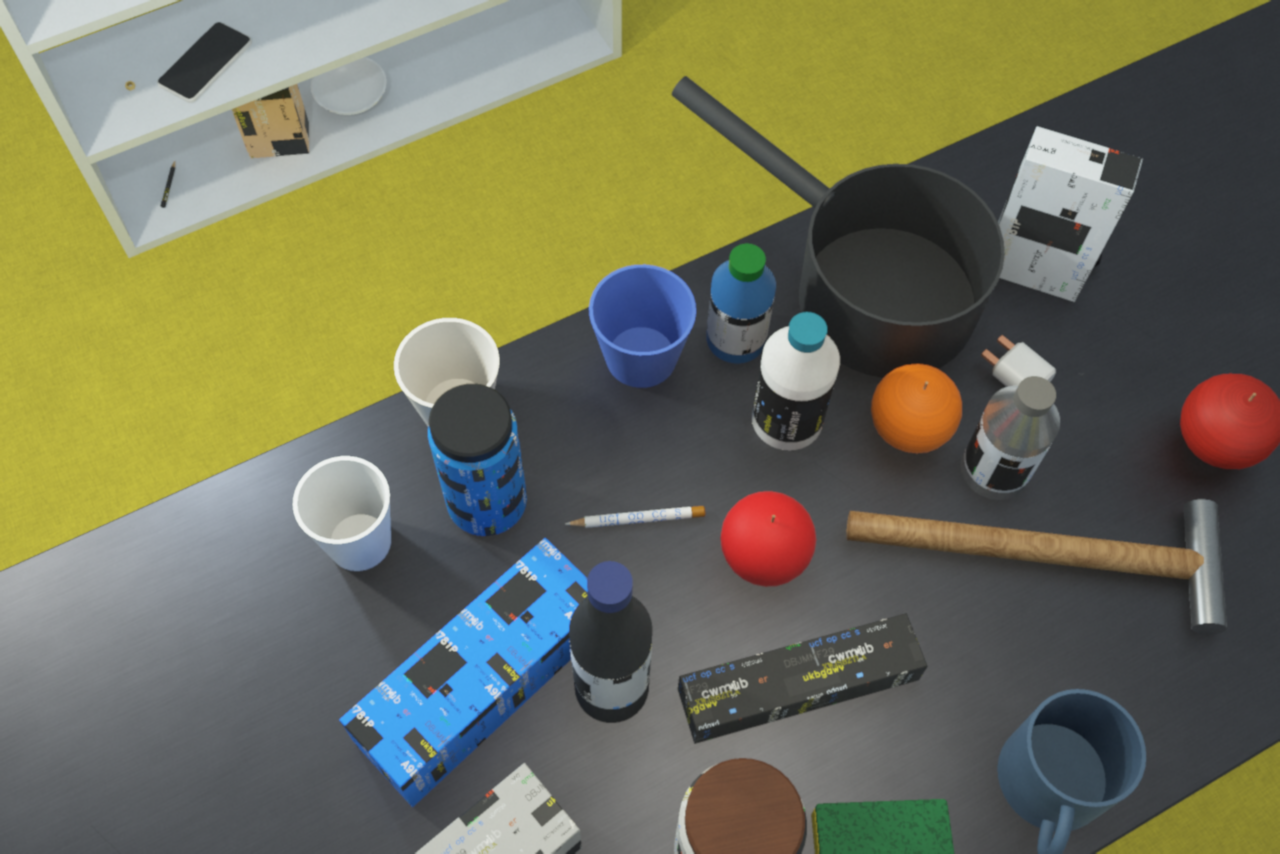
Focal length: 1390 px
**Question:** Give me the range from the camera to the spot at pixel (1145, 250). (Unit: meters) Round it.
**Answer:** 1.3 meters

**Question:** Can you tell if the spot at pixel (1018, 215) is closer to the camera than the box at (470, 674)? Return a boolean.
**Answer:** False

**Question:** What's the camera depth reading for the bottle at (1011, 439)? (Unit: meters) Round it.
**Answer:** 1.1 meters

**Question:** What depth does the camera see the spot at pixel (949, 134) at? (Unit: meters) Round it.
**Answer:** 2.4 meters

**Question:** State how much farther from the camera the spot at pixel (638, 258) is than the pen at (639, 517). (Unit: meters) Round it.
**Answer:** 1.1 meters

**Question:** camera to the spot at pixel (221, 165) longer than camera to the hammer at (1075, 551)? Return a boolean.
**Answer:** True

**Question:** How far back from the lens is the spot at pixel (877, 258)? (Unit: meters) Round it.
**Answer:** 1.3 meters

**Question:** How far away from the viewer does the spot at pixel (660, 343) sit? (Unit: meters) Round it.
**Answer:** 1.3 meters

